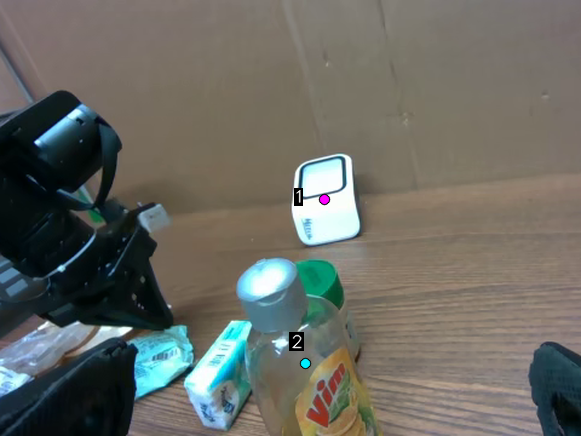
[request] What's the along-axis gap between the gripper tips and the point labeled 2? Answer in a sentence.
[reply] The forward offset of the point labeled 2 from the gripper's fingertips along the approach axis is 7.3 cm.
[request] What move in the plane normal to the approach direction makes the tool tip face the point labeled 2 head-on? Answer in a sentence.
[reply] Centering the claw on the point labeled 2 means moving it 1.9 cm to the left and 7.5 cm down.
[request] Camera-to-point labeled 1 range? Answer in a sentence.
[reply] The distance between the lens and the point labeled 1 is 53.4 cm.
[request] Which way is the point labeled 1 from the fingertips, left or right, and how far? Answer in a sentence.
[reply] To be in line with the point labeled 1, the fingertips should slide 2.9 cm to the left.
